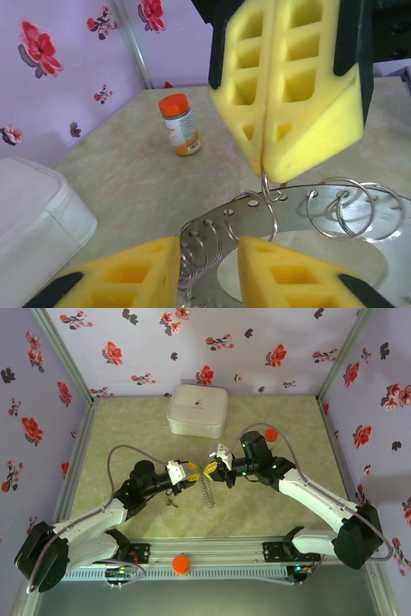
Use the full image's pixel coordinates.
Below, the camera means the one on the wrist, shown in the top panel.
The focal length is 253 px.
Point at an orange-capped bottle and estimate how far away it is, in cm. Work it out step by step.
Pixel: (180, 125)
Opposite edges: (170, 95), (190, 154)
Size in pixels = √((190 − 170)² + (154 − 95)²) = 62 px
Real size ≈ 11.4 cm
Depth = focal length × real size ÷ size in pixels = 253 × 11.4 ÷ 62 = 46.5 cm
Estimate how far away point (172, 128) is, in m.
0.450
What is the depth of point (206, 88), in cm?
73.4
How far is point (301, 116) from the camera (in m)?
0.076
